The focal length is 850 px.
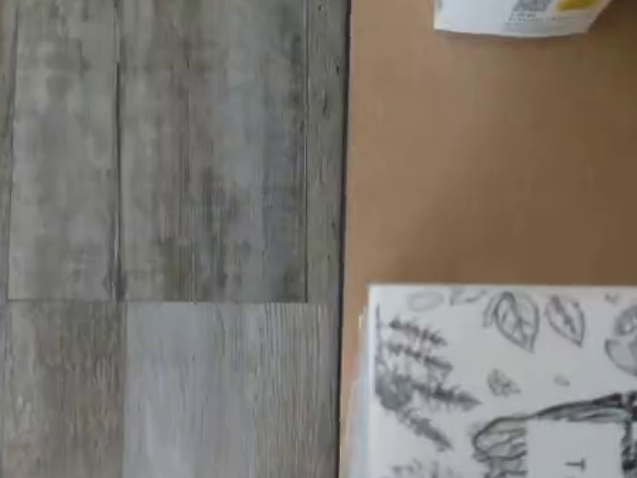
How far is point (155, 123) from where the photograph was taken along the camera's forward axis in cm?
40.3

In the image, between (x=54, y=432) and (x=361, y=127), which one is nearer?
(x=361, y=127)

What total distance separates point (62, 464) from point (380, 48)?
228 millimetres

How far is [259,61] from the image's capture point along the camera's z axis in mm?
406

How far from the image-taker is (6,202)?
1.309 ft

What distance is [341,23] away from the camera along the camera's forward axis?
40.8 centimetres

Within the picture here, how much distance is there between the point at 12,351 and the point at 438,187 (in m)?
0.208

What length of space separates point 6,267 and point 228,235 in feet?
0.330

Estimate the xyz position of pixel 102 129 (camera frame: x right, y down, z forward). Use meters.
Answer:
(-0.099, -0.050, 0.403)

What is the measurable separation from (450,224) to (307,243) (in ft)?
0.310

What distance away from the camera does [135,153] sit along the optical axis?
15.80 inches

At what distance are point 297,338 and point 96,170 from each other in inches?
4.75

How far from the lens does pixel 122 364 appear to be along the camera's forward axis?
389 mm

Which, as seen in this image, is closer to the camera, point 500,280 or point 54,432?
point 500,280

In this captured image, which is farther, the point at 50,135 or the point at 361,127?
the point at 50,135

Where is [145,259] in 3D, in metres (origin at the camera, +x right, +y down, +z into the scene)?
(-0.079, 0.010, 0.395)

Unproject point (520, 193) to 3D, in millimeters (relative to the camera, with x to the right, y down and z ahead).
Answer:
(76, -17, 319)

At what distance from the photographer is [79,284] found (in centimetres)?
39.4

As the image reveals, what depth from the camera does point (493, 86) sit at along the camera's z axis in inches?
12.74

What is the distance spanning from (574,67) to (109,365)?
0.236 metres

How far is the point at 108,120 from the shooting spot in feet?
1.322
